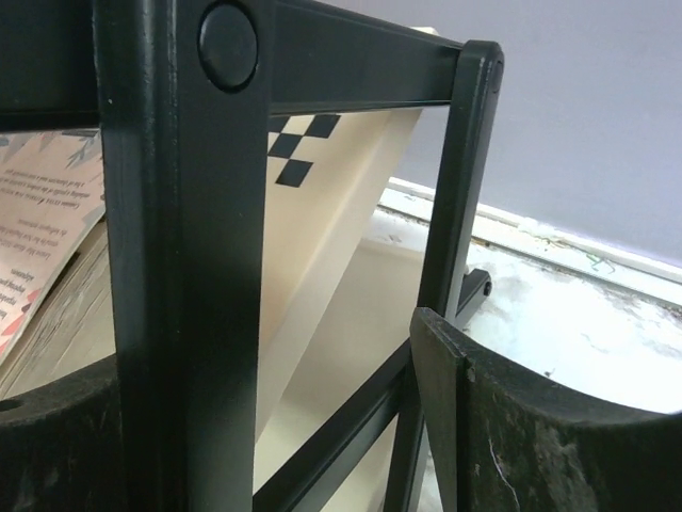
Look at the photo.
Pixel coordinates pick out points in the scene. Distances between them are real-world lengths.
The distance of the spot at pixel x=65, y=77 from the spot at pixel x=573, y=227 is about 38.5 centimetres.
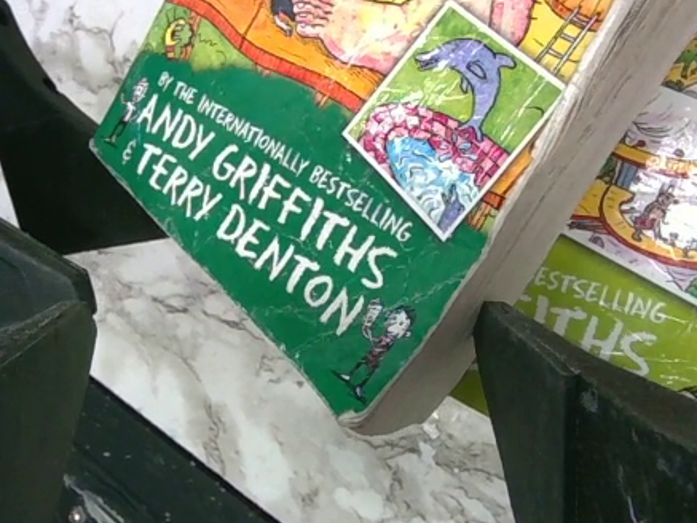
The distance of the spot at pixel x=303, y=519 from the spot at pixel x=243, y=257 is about 23.4 centimetres.
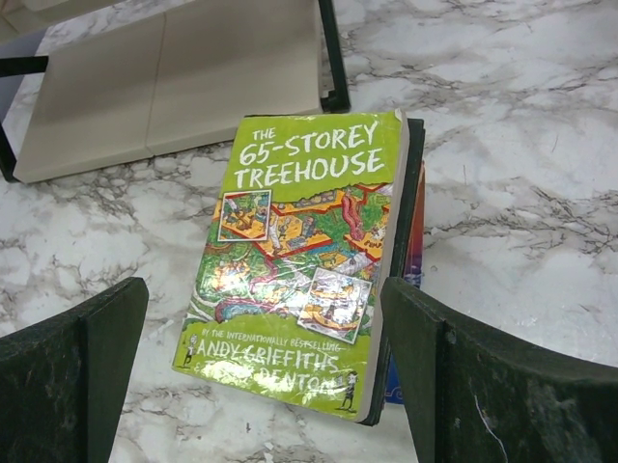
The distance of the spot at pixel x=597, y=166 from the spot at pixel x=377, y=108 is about 21.6 centimetres.
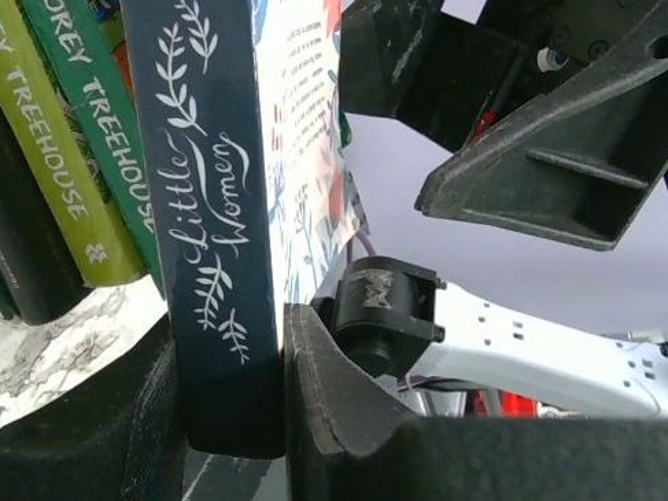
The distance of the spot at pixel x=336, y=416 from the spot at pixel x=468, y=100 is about 20.0 centimetres.
